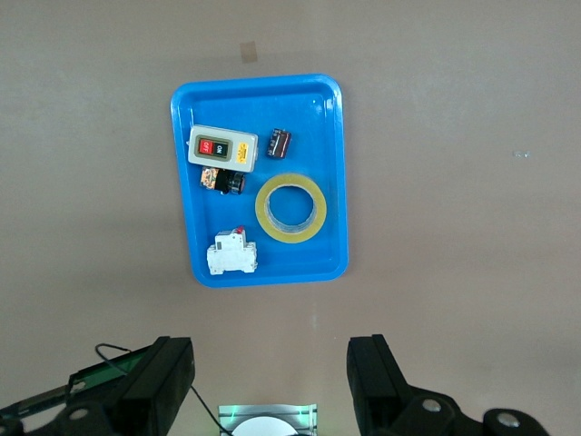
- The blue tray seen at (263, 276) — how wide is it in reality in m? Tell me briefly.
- 0.263m wide.
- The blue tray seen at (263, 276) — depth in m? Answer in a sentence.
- It's roughly 0.600m from the lens.
